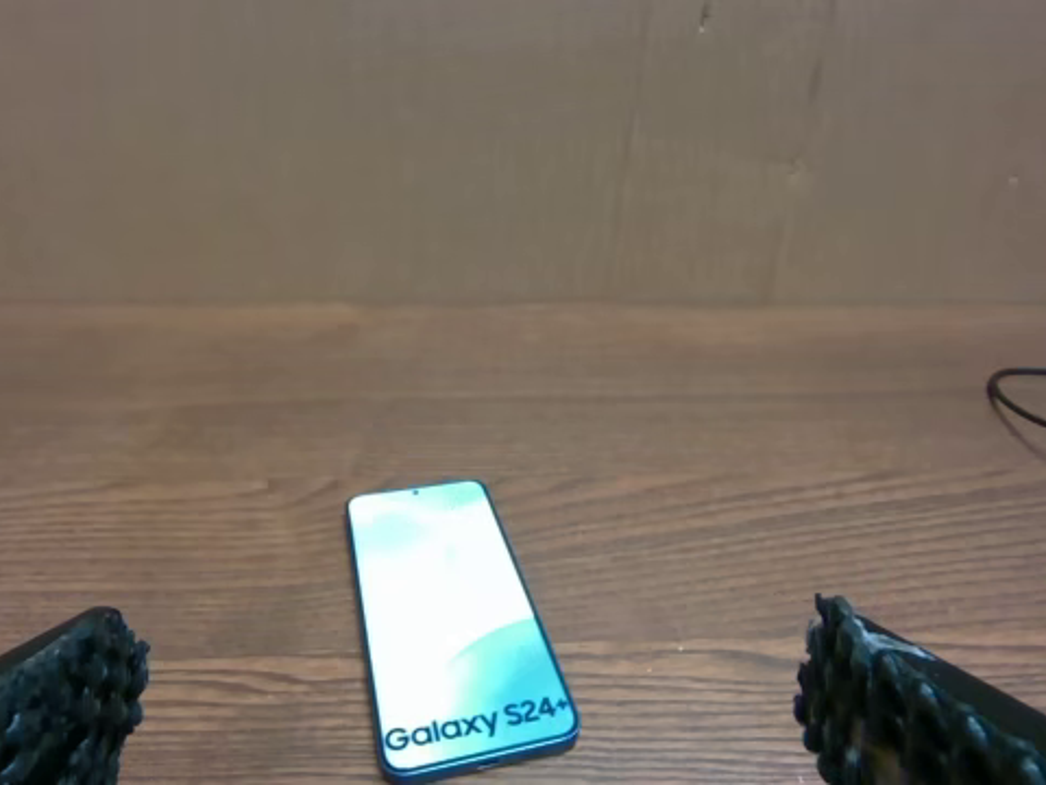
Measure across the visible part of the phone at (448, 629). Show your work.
Actual span ≈ 7.5 cm
Endpoints: (364, 641), (539, 617)
Span in pixels = √((539 − 364)² + (641 − 617)²) = 177 px
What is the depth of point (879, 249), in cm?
62.9
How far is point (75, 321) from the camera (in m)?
0.57
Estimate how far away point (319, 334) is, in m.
0.56
